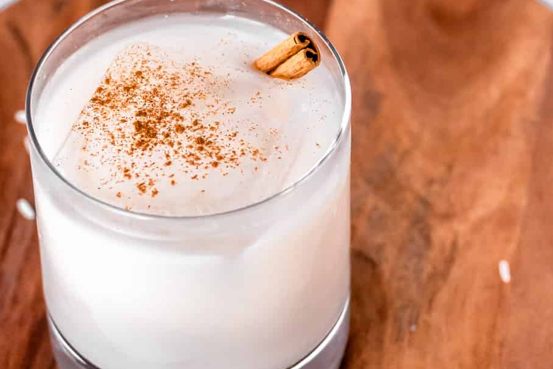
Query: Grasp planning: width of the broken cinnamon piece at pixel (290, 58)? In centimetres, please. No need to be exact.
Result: ~1 cm
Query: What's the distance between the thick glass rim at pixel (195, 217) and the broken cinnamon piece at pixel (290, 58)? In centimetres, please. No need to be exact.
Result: ~6 cm
